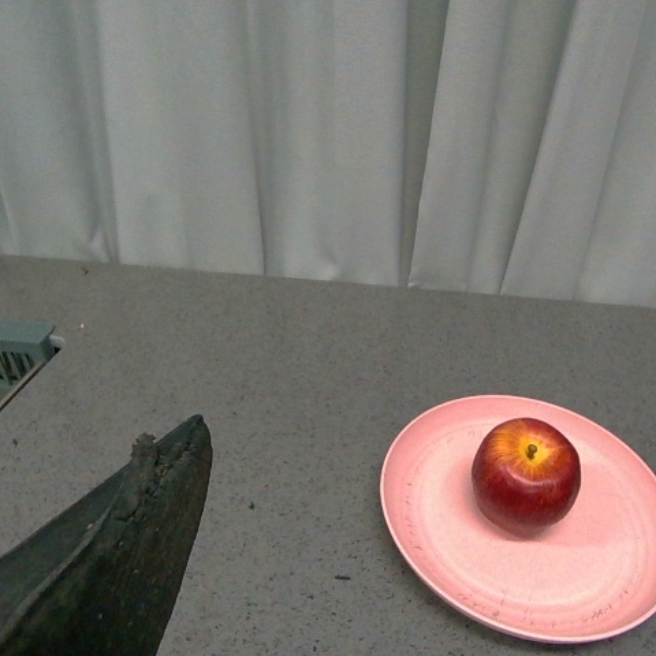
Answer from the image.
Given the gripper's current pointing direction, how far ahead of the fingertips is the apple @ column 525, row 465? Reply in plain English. Along the gripper's pointing direction, the apple @ column 525, row 465 lies ahead of the fingertips by 8.3in.
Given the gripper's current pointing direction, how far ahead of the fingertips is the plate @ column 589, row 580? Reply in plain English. Along the gripper's pointing direction, the plate @ column 589, row 580 lies ahead of the fingertips by 6.6in.
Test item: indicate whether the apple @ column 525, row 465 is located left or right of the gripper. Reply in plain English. To reach the apple @ column 525, row 465, the hand has to go right.
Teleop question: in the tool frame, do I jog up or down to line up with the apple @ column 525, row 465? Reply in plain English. For pointing at the apple @ column 525, row 465, the required vertical shift in gripper coordinates is down.
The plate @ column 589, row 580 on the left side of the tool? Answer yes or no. No
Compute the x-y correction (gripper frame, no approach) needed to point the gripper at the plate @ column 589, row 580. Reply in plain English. The alignment correction needed for the plate @ column 589, row 580 in gripper coordinates is 5.4in right and 10.9in down.
